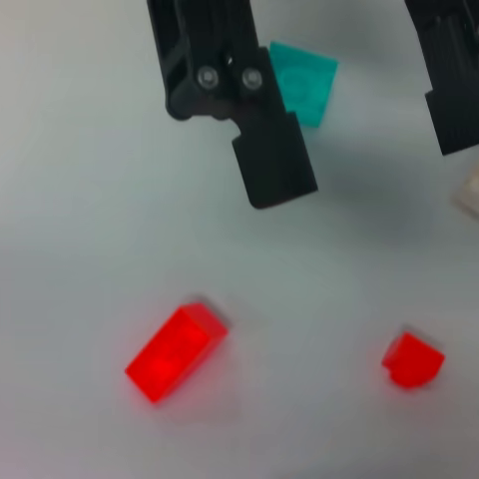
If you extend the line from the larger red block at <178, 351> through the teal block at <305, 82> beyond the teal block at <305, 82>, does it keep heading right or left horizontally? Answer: Right.
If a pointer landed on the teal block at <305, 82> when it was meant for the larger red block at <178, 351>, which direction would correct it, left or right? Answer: Left.
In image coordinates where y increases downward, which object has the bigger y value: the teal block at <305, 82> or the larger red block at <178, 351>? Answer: The larger red block.
